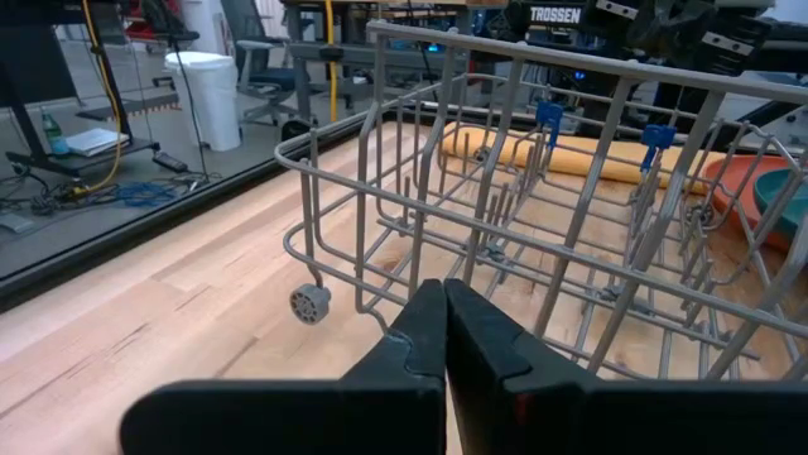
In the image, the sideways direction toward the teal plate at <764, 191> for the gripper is right.
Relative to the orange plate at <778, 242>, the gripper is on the left.
